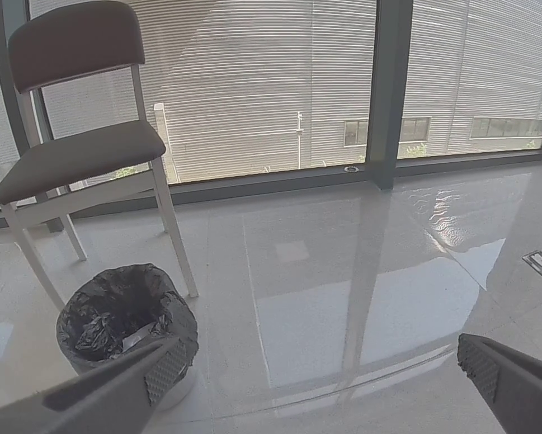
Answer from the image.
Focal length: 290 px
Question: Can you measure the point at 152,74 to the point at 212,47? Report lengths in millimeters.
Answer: 254

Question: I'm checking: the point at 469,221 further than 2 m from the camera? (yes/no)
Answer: No

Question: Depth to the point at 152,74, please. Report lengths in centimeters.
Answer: 102.4

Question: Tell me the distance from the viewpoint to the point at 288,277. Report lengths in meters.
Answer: 0.858

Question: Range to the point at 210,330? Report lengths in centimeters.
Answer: 72.4

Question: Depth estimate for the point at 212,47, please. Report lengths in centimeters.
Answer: 100.6

